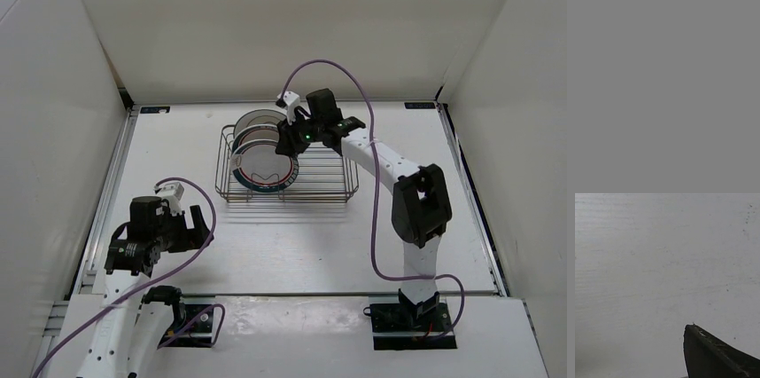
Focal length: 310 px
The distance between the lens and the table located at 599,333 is 27.3 centimetres.
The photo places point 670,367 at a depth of 31.7 centimetres.
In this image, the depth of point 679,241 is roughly 29.8 centimetres.
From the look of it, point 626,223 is 26.9 centimetres from the camera.
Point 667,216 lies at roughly 28.7 centimetres from the camera.
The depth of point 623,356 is 28.9 centimetres.
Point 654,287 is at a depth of 29.3 centimetres.
